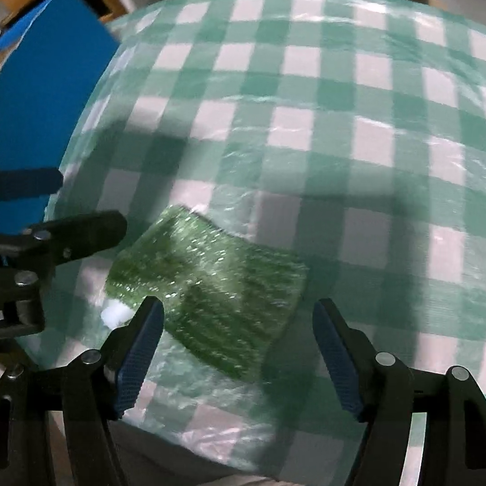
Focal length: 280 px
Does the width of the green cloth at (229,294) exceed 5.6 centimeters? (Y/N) Y
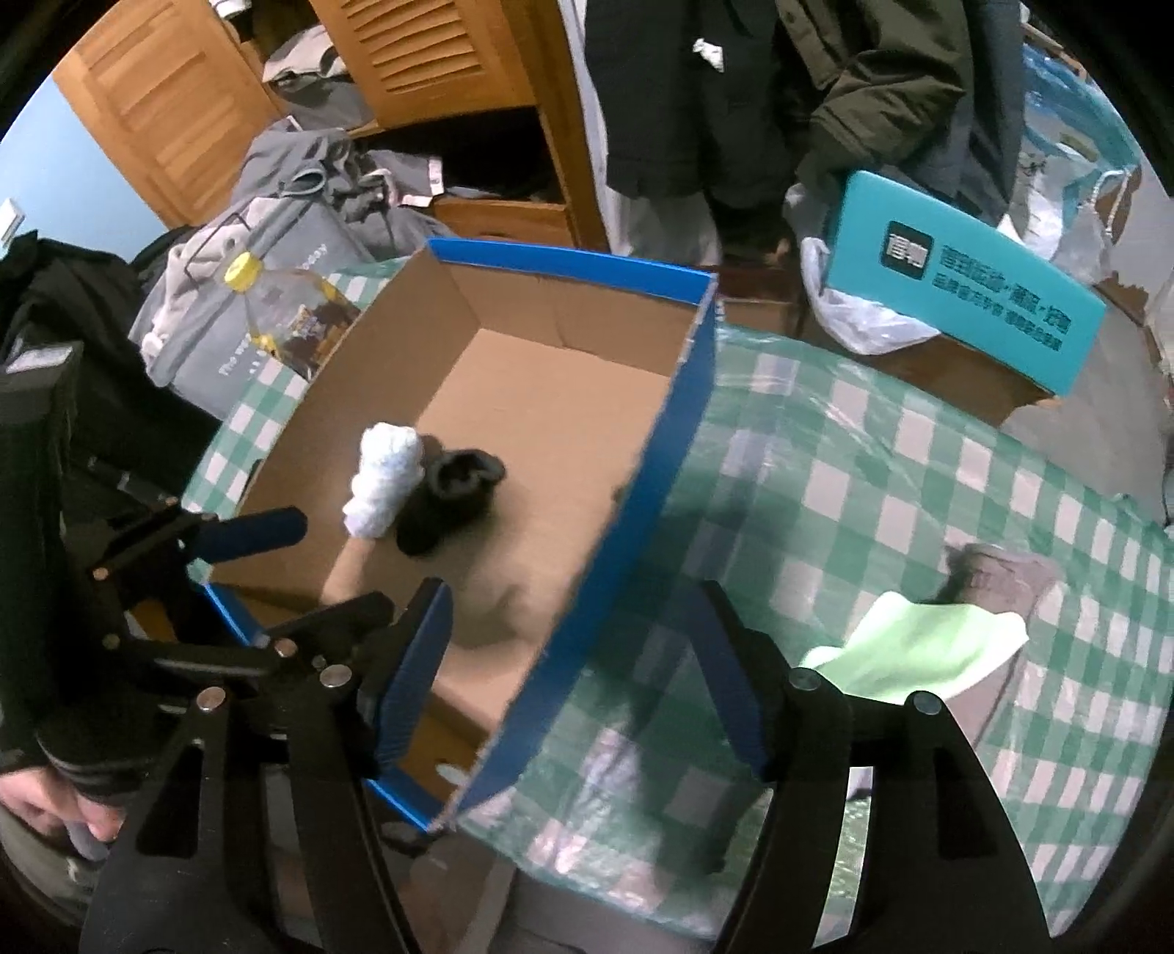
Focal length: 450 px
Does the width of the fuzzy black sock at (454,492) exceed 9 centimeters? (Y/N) N
